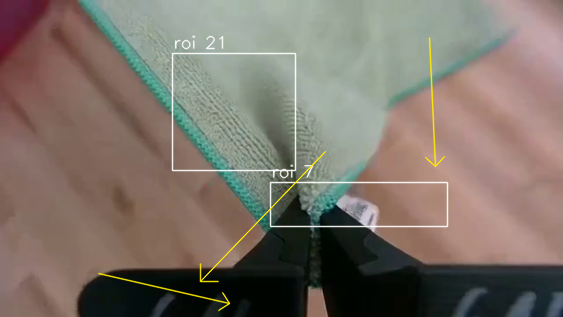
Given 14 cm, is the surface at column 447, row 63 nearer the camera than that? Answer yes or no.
no

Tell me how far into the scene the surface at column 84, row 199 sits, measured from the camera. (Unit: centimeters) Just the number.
33.6

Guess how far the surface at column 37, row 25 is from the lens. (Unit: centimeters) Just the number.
34.6

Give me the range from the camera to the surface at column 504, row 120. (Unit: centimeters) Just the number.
27.4

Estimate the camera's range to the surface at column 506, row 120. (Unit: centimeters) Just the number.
27.4

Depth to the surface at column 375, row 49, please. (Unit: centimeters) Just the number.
28.5

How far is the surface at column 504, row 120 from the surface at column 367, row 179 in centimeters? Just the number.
14.3

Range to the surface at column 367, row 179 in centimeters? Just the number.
29.2

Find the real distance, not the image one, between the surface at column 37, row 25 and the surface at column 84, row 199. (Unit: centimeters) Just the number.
22.1

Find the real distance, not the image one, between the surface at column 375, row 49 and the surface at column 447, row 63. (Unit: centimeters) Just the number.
7.2

